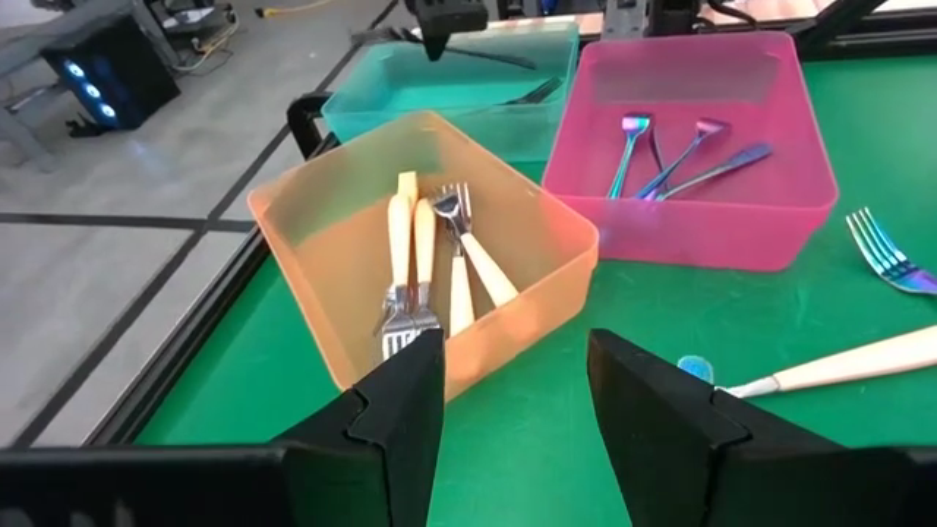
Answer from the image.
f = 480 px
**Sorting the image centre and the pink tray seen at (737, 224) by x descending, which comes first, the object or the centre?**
the object

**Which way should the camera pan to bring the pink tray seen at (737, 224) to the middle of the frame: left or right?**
right

